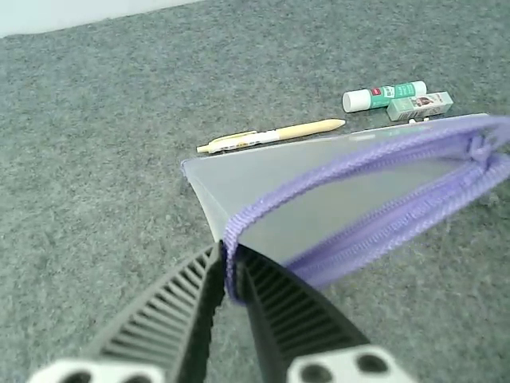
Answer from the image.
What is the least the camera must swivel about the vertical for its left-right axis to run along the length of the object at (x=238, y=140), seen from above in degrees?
14 degrees.
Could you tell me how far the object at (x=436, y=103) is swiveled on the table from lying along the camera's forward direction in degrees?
79 degrees.
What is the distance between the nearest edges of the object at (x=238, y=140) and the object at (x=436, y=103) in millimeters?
44 mm.
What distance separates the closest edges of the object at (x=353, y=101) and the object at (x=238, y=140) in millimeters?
12 mm.
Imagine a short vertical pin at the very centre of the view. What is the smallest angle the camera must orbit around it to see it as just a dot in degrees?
31 degrees.
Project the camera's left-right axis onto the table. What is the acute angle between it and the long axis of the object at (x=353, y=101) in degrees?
10 degrees.
